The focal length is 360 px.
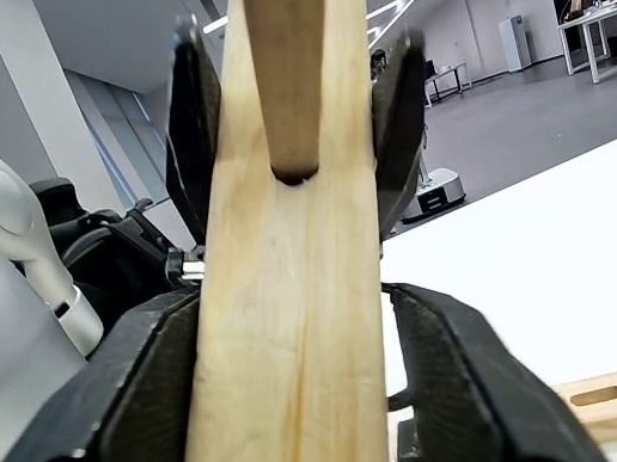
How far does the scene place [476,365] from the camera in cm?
5.9

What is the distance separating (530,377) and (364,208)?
0.159 feet

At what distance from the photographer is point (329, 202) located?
88 mm

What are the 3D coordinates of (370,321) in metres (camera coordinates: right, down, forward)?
(0.014, 0.020, 0.078)

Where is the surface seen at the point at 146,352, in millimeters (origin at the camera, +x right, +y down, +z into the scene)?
(-29, 22, 64)

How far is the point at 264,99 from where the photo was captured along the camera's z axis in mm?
80

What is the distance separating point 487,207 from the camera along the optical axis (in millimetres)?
613

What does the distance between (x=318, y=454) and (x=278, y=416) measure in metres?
0.011

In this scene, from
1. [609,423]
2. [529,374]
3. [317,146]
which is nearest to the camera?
[529,374]

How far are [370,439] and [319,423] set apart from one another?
0.42 inches

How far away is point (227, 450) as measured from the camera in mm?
66

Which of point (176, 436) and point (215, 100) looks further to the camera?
point (215, 100)

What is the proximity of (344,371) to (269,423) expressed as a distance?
18 millimetres

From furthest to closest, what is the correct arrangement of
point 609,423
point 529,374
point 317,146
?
point 609,423 → point 317,146 → point 529,374

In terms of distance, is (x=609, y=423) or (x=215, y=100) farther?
(x=609, y=423)

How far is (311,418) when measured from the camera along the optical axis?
69 millimetres

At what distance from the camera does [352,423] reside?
69 millimetres

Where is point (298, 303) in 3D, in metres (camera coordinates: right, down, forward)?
(-0.002, 0.016, 0.078)

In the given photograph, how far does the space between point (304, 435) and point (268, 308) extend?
2.7 centimetres

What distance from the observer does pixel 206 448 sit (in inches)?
2.62

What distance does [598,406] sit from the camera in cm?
21.2

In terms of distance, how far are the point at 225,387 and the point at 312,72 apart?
66mm

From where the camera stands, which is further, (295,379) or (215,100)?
(215,100)
